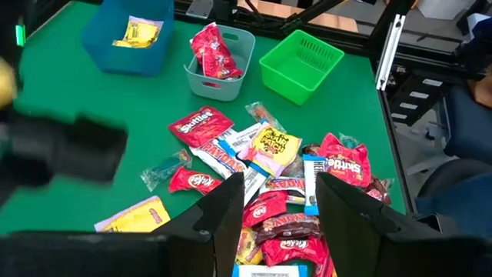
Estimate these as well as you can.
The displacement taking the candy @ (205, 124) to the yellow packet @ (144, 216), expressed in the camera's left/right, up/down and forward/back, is 6.4cm to the left, 12.3cm down and 8.8cm back.
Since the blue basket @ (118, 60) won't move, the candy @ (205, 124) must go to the left in the image to meet it.
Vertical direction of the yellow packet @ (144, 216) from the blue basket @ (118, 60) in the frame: down
